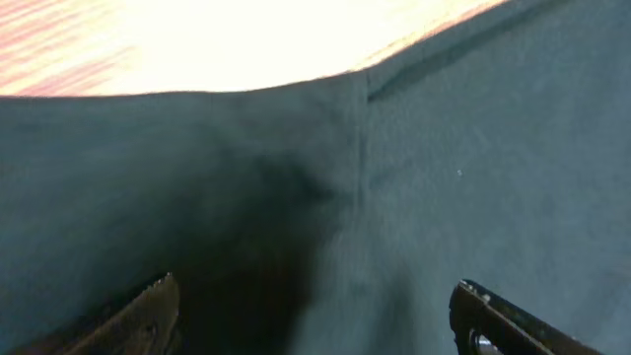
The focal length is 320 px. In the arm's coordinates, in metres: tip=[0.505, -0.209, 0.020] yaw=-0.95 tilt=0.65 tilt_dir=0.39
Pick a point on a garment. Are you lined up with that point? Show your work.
Garment: at (329, 193)
Going straight down, the gripper lands at: (302, 280)
Offset right in the picture ~ 0.011 m
Offset up in the picture ~ 0.033 m
Picture right, in the arm's axes = (cos(yaw), sin(yaw)) = (cos(-0.95), sin(-0.95)) = (0.582, -0.813)
Picture up, in the arm's axes = (-sin(yaw), cos(yaw)) = (0.813, 0.582)
Move = offset right * picture right + offset up * picture up = 0.011 * (0.582, -0.813) + 0.033 * (0.813, 0.582) = (0.033, 0.010) m
Target = tip + move = (0.505, -0.209) + (0.033, 0.010) = (0.538, -0.199) m
Length of the move = sqrt(0.033**2 + 0.010**2) = 0.034 m
Lined up (within 0.02 m)? 0.034 >= 0.02, so no
